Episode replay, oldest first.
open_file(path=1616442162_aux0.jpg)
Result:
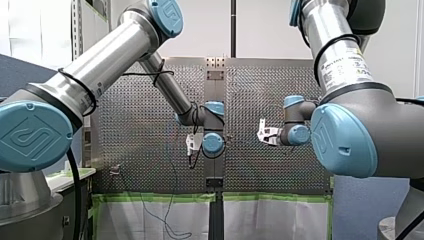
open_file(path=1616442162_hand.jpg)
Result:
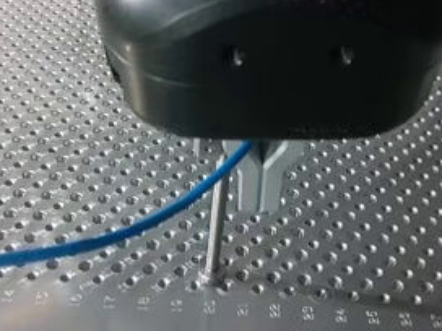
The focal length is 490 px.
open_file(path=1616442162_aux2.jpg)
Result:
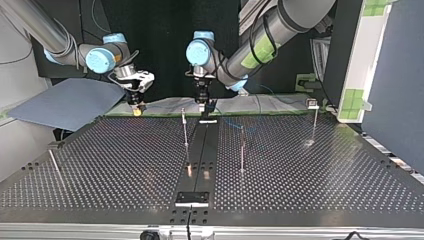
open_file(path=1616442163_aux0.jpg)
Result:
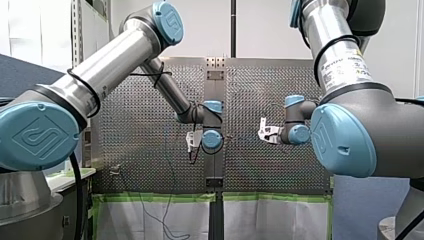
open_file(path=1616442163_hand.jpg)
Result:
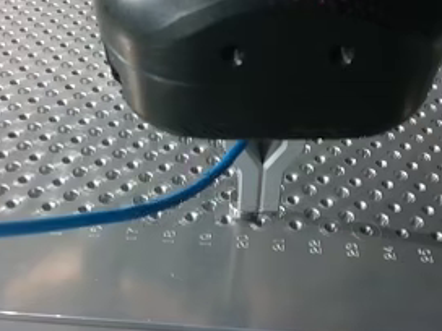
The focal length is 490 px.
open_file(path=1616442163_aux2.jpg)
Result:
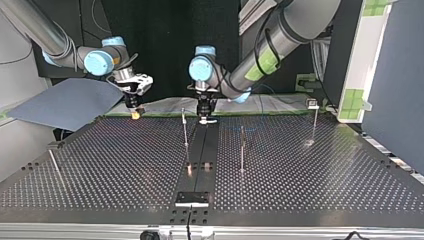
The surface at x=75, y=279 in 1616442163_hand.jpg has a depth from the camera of 0.243 m.
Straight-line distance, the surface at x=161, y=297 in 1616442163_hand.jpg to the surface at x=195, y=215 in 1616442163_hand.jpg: 0.057 m.
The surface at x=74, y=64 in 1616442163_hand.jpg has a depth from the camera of 0.391 m.
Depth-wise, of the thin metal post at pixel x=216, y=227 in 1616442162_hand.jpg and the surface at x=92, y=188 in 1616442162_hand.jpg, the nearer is the thin metal post at pixel x=216, y=227 in 1616442162_hand.jpg.
